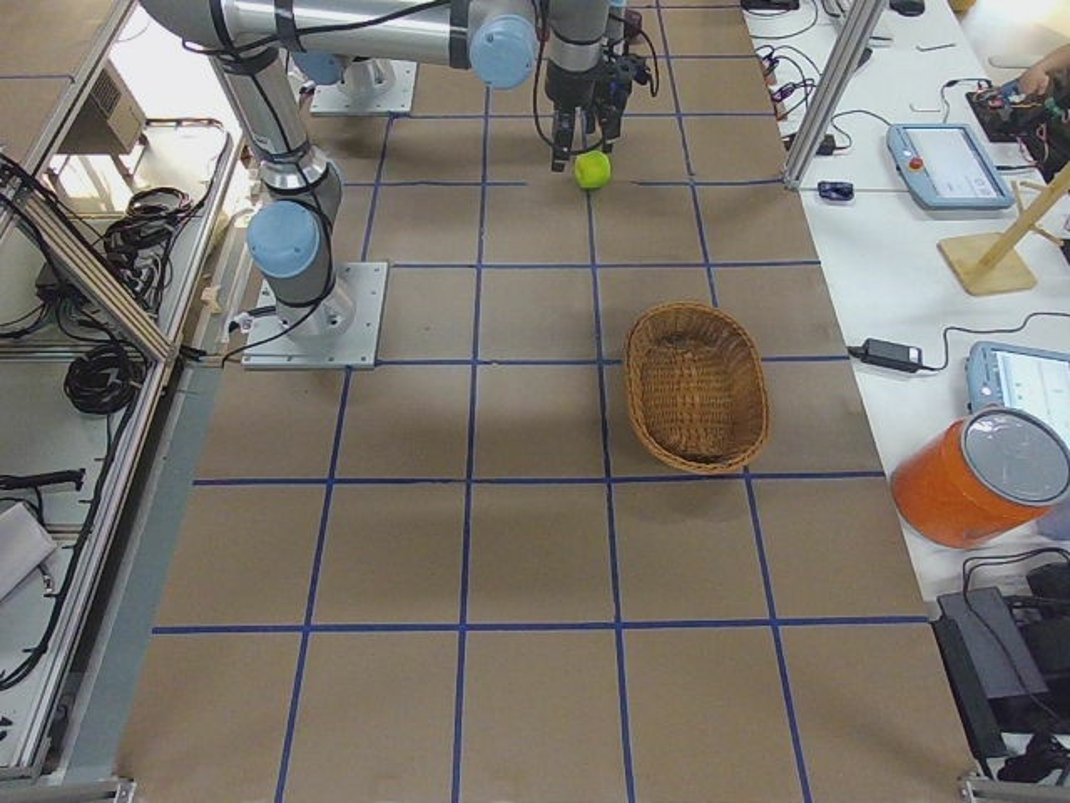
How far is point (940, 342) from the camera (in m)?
1.298
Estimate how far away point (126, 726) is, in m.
0.884
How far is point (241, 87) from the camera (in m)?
0.912
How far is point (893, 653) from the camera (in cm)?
92.0
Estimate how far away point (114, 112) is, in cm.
220.5
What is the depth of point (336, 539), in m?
1.016
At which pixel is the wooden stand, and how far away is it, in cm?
(992, 261), 136.2 cm
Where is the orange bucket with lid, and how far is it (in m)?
(983, 475), 0.919 m
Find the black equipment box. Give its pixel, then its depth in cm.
(1007, 656), 90.2 cm
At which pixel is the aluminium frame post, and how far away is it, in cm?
(848, 54), 113.3 cm
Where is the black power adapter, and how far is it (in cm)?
(871, 350), 126.1 cm
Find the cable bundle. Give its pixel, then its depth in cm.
(104, 378), 198.8 cm
